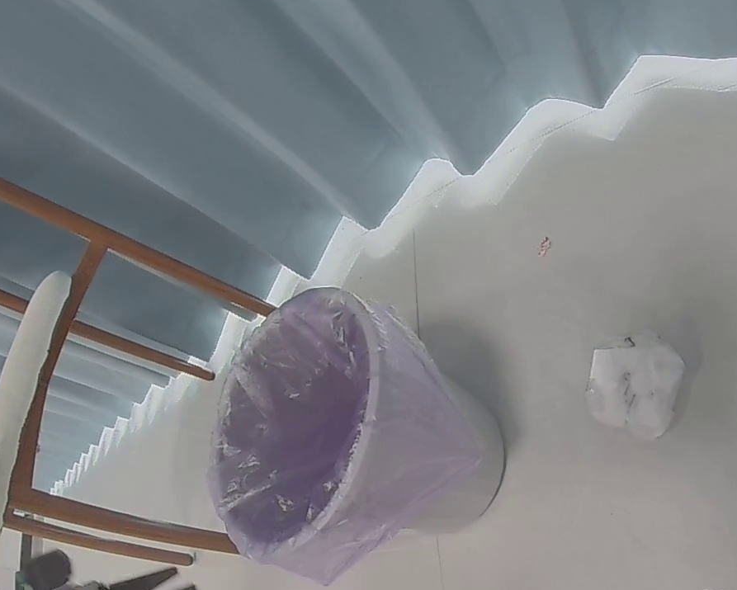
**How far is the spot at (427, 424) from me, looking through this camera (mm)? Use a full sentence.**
The camera is separated from the spot at (427, 424) by 306 mm.

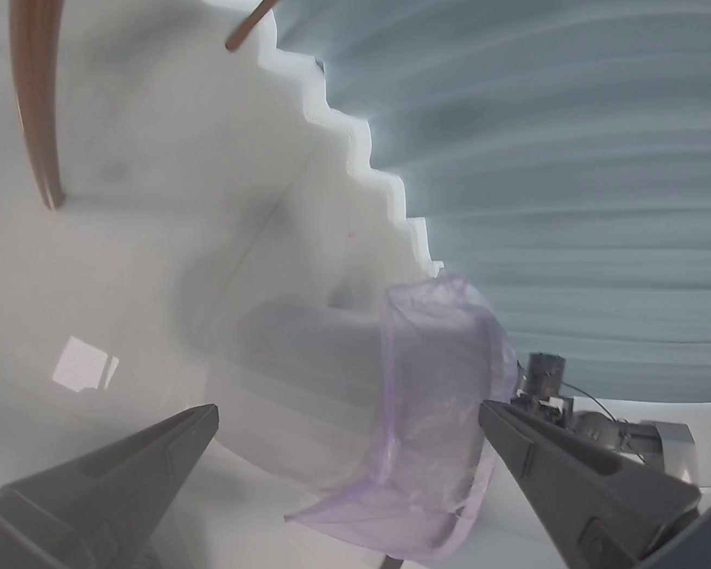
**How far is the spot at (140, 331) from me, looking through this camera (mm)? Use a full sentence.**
The camera is separated from the spot at (140, 331) by 366 mm.

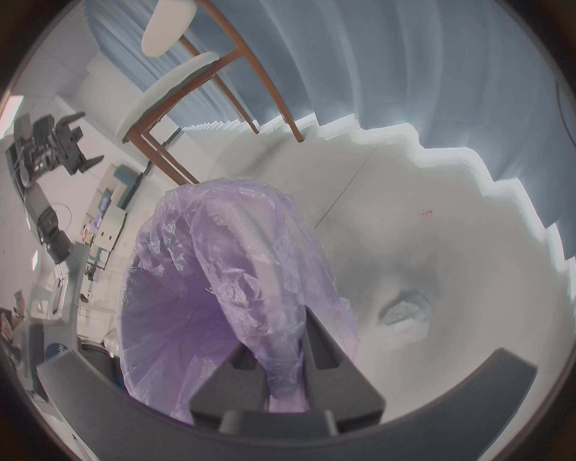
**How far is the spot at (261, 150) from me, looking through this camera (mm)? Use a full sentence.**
The camera is separated from the spot at (261, 150) by 679 mm.

